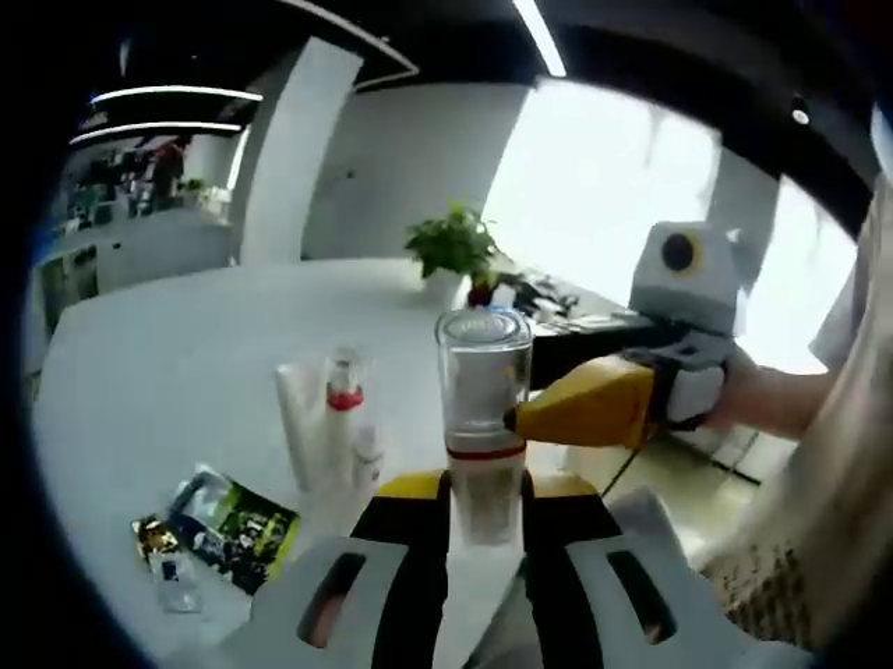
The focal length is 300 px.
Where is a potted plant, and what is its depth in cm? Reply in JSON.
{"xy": [454, 247], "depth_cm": 96.4}
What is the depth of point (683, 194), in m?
1.706
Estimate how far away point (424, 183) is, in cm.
246.4
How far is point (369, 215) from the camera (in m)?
2.704
